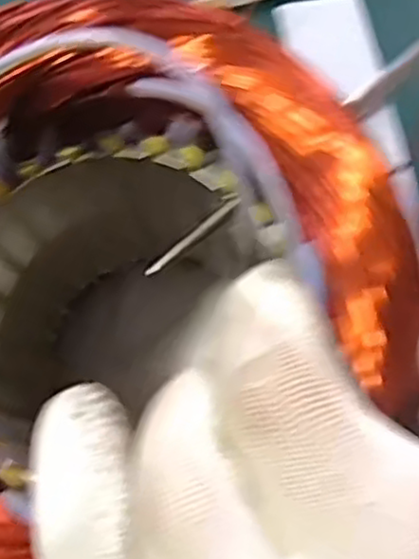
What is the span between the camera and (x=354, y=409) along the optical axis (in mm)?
120

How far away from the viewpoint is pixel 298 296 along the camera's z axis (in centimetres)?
13.3

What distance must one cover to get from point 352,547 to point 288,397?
0.02 m

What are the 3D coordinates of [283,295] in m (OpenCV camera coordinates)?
(0.013, 0.002, 0.133)

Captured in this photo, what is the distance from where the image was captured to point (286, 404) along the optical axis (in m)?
0.12

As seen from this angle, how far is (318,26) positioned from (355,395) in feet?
0.38

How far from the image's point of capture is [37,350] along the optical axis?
0.27 meters

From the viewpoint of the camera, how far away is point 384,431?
12.1 cm

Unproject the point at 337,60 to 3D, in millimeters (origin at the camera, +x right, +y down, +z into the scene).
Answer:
(36, -61, 193)

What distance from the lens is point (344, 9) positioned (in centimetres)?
19.7

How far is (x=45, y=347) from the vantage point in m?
0.28

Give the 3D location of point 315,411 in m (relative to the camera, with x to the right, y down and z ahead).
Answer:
(0.017, 0.020, 0.119)

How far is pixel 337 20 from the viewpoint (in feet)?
0.64

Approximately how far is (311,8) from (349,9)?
11 millimetres

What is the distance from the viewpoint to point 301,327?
0.13 meters
